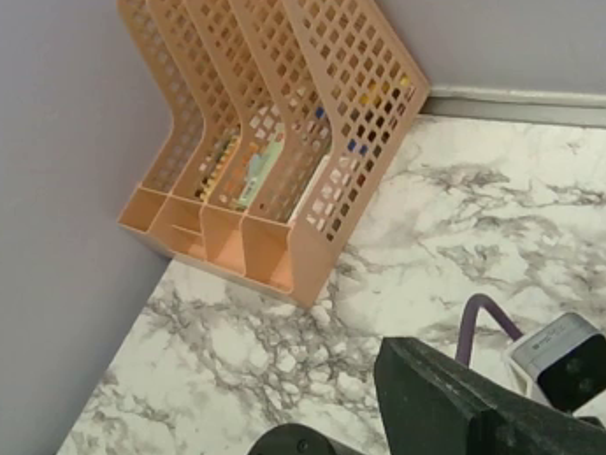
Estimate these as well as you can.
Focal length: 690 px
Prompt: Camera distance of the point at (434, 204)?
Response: approximately 79.3 cm

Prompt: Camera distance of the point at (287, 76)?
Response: approximately 81.9 cm

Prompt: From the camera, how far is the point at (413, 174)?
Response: approximately 83.3 cm

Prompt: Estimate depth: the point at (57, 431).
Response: approximately 96.8 cm

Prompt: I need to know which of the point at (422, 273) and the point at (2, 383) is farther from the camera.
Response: the point at (2, 383)

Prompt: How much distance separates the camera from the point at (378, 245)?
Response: approximately 80.7 cm

